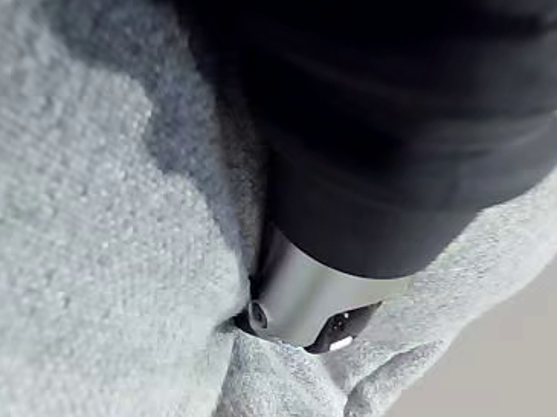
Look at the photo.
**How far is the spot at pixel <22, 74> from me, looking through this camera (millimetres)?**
It's roughly 40 mm from the lens.

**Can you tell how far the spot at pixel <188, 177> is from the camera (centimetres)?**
About 5.9 cm.

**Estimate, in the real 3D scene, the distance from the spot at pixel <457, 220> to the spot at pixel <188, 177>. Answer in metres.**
I get 0.038 m.

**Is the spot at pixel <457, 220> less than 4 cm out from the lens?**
No.

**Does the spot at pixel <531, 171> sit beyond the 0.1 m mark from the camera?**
No.

